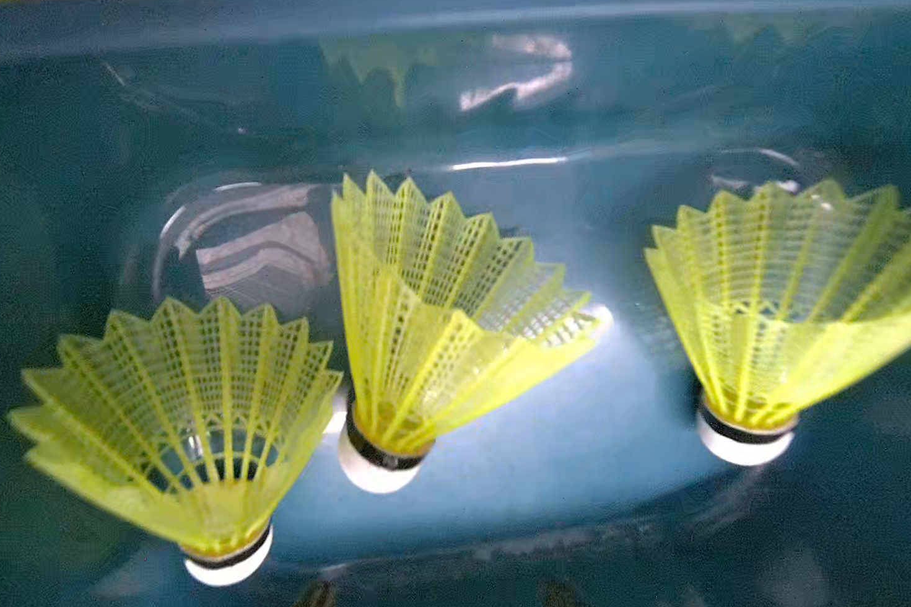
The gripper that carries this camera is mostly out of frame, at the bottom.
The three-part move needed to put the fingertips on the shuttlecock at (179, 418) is 7 centimetres left, 2 centimetres up and 3 centimetres forward.
